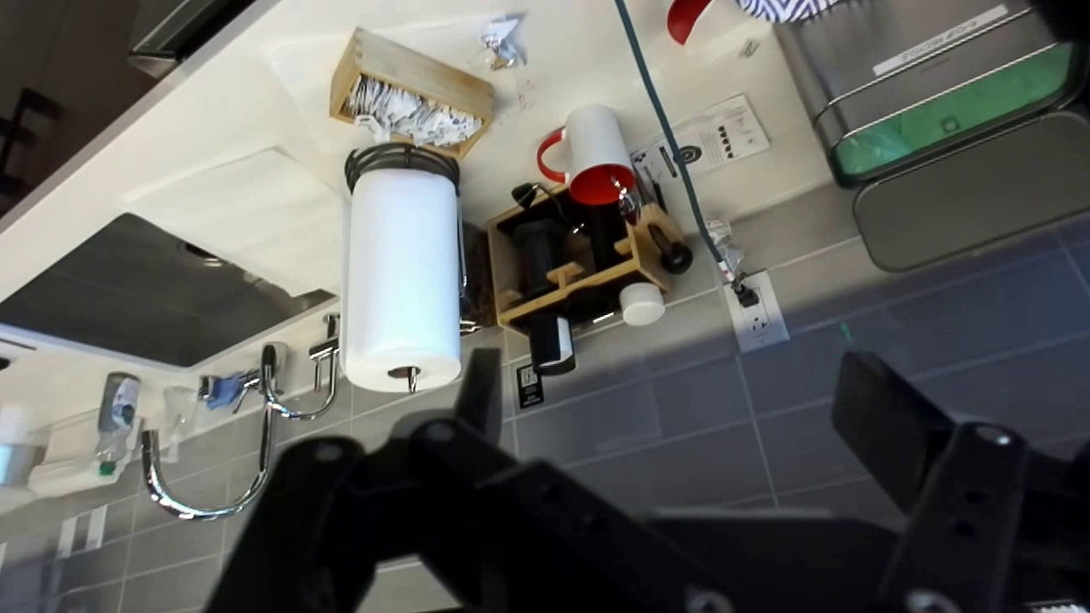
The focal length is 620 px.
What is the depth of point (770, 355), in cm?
88.0
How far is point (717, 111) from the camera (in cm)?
89.6
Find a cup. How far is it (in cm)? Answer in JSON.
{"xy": [599, 169], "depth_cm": 83.8}
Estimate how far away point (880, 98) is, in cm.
67.6
